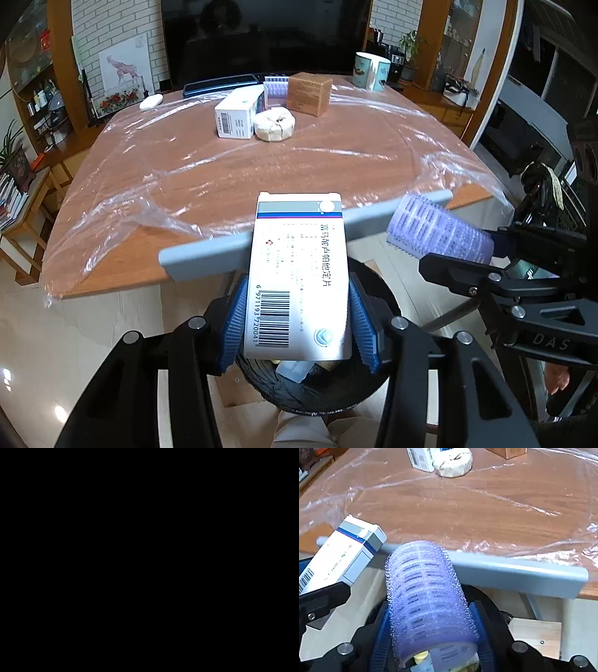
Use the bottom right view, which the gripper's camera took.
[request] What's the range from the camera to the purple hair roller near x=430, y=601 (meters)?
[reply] 0.099 meters
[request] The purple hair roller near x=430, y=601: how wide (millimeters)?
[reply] 39 millimeters
